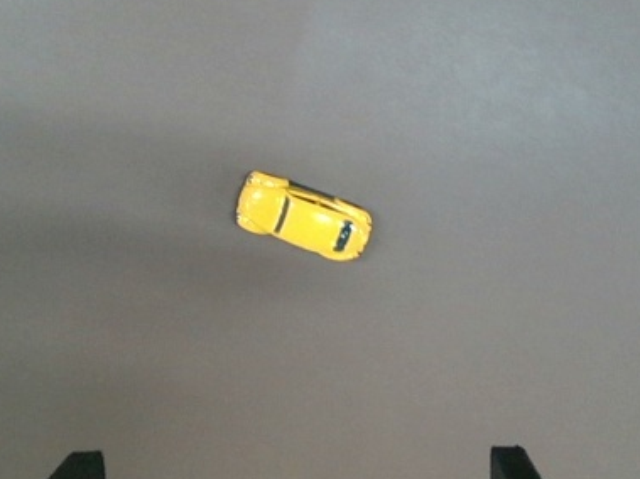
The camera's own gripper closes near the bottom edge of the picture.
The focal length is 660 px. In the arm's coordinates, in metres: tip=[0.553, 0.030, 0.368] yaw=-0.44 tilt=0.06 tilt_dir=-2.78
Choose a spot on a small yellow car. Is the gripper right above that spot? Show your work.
Small yellow car: pixel (314, 221)
Where the gripper would land: (343, 230)
Offset right in the picture ≈ -0.021 m
Offset up in the picture ≈ 0.007 m
Picture right, in the arm's axes = (cos(yaw), sin(yaw)) = (cos(-0.44), sin(-0.44)) = (0.905, -0.426)
Picture up, in the arm's axes = (-sin(yaw), cos(yaw)) = (0.426, 0.905)
Move = offset right * picture right + offset up * picture up = -0.021 * (0.905, -0.426) + 0.007 * (0.426, 0.905) = (-0.016, 0.015) m
New position = tip + move = (0.553, 0.030) + (-0.016, 0.015) = (0.537, 0.045) m
Length of the move = sqrt((-0.016)^2 + 0.015^2) = 0.022 m
Lined up (within 0.02 m)? 0.022 >= 0.02, so no
